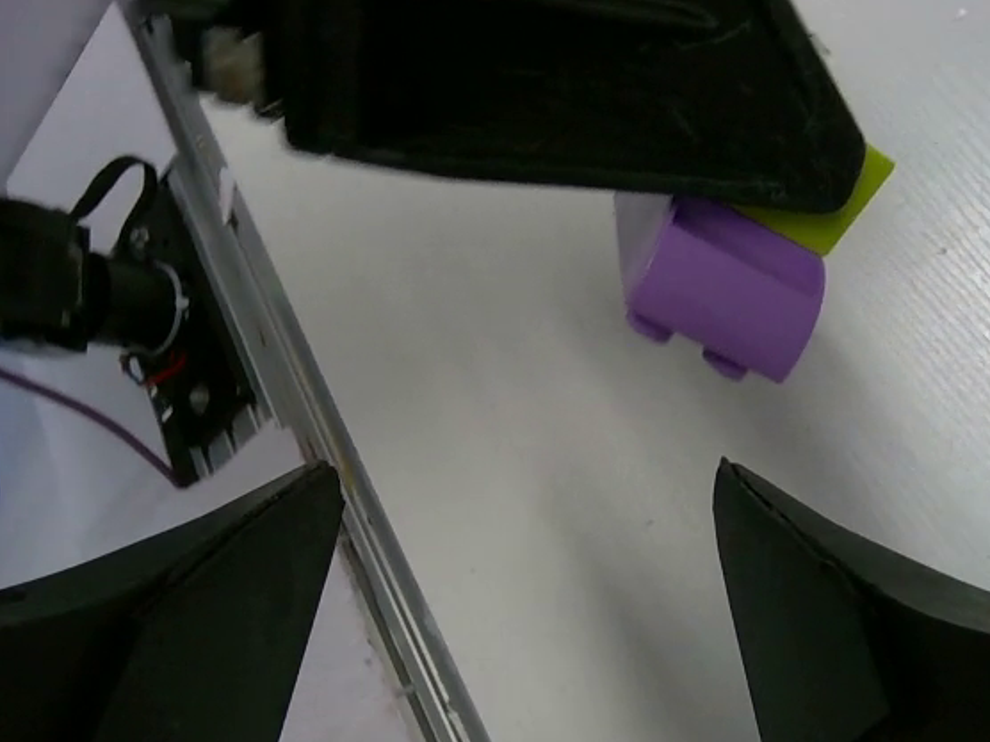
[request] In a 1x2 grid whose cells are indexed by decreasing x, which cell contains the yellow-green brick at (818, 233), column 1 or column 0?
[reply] column 0
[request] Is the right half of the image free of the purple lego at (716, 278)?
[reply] no
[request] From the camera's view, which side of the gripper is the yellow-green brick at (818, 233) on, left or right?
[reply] right
